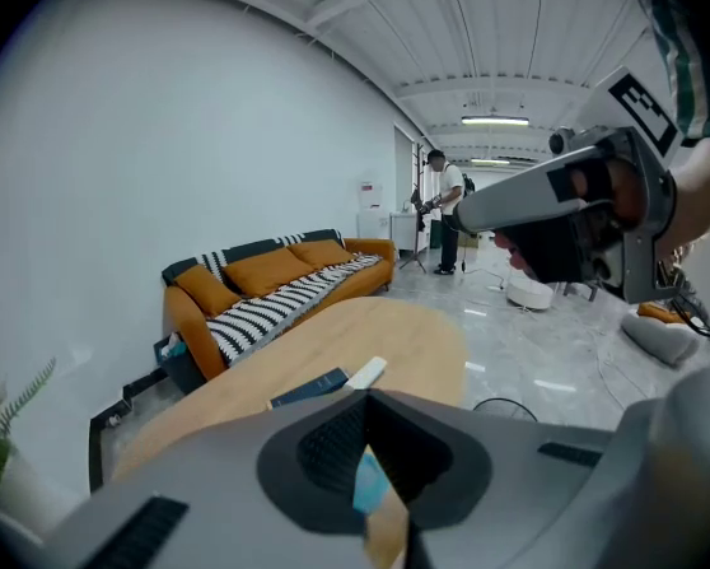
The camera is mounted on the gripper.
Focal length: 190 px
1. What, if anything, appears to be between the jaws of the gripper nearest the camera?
A light blue and tan item is visible between the jaws, although it is unclear whether it is being gripped.
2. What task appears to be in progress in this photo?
Someone appears to be operating hand-held grippers above a wooden table, possibly to handle the items on it.
3. Which is the more distant of point (x=420, y=203) and point (x=378, y=253)?
Point (x=420, y=203)
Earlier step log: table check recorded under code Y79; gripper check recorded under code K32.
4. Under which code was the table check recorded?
The table check was recorded under code Y79.
5. What's the depth to the orange sofa at (x=274, y=285), in feet?
3.5 feet
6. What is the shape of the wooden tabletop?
The wooden tabletop is elongated with rounded ends.
